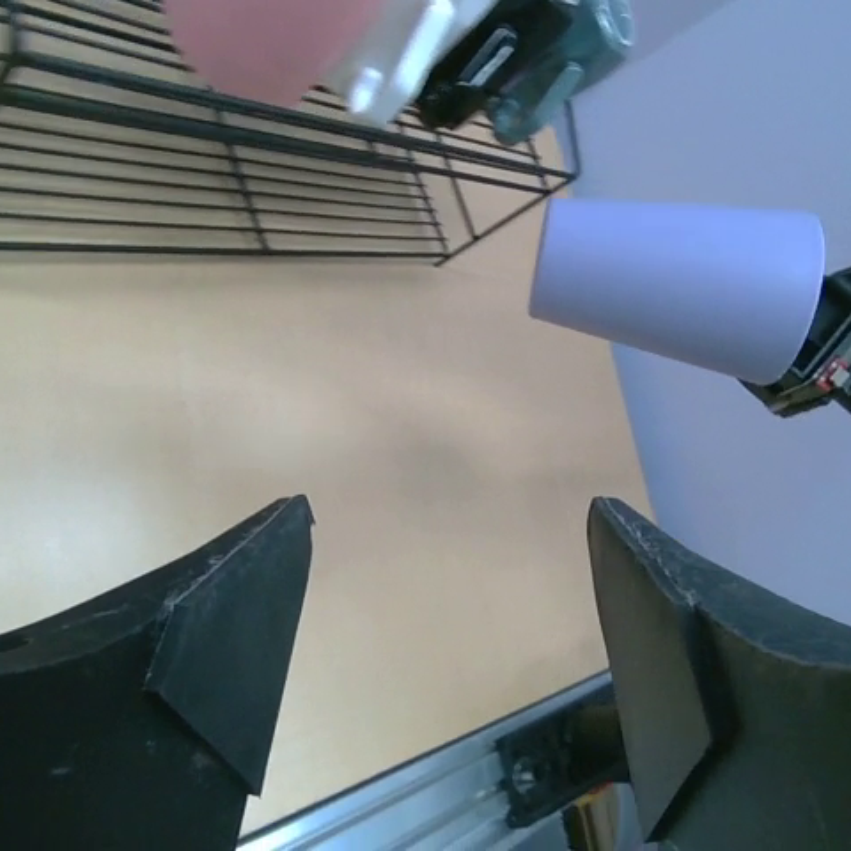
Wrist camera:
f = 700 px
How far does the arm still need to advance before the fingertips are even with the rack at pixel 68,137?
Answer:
321mm
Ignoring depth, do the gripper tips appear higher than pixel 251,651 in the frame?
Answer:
Yes
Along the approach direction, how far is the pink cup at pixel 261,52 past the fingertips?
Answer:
259mm
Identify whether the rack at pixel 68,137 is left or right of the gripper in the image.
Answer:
Left
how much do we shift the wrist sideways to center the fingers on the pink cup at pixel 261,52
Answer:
94mm left
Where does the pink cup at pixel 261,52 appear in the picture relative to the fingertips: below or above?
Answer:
Above
